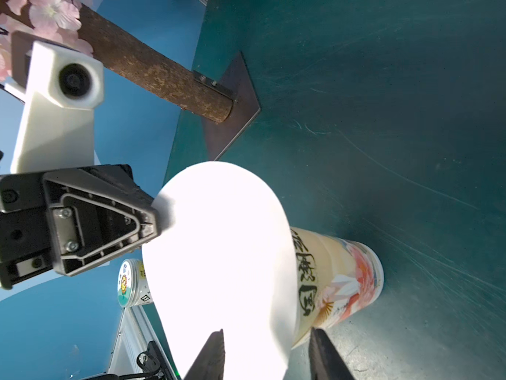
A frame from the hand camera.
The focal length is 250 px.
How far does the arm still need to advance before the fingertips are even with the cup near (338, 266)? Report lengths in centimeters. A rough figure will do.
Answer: 6 cm
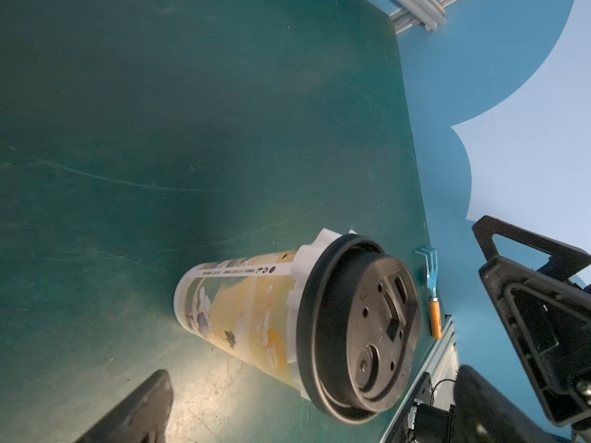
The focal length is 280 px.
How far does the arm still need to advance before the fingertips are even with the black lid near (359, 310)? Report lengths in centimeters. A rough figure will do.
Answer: 4 cm
